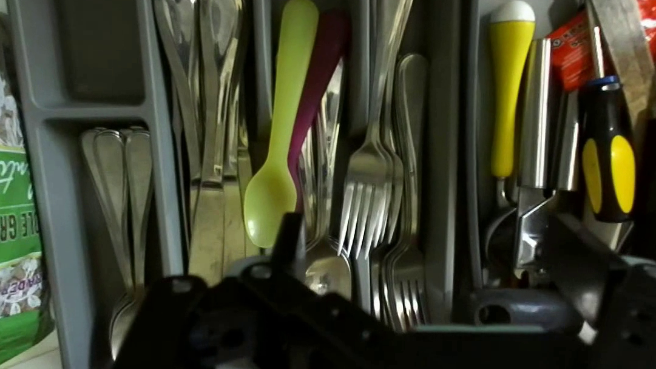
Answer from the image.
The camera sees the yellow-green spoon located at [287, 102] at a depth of 27.9 centimetres.
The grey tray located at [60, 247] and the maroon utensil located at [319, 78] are 18.9 centimetres apart.
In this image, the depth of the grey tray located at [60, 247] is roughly 27.5 centimetres.
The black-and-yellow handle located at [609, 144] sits 27.8 centimetres from the camera.
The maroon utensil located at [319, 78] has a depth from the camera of 28.3 centimetres.
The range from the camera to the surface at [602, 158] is 28.1 centimetres.
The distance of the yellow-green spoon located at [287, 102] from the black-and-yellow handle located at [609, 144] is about 20.5 centimetres.
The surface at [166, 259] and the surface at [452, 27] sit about 22.5 centimetres from each other.
